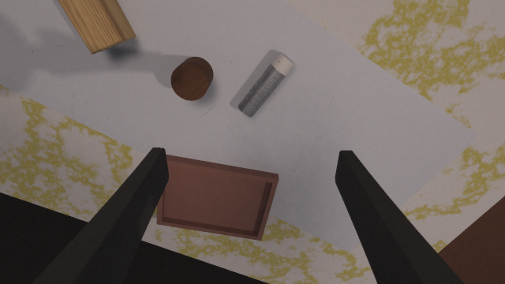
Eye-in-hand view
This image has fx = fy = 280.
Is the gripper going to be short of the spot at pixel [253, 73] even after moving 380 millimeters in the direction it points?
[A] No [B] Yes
A
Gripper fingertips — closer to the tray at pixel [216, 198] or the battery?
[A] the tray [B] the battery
B
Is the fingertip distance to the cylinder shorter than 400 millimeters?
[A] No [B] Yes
B
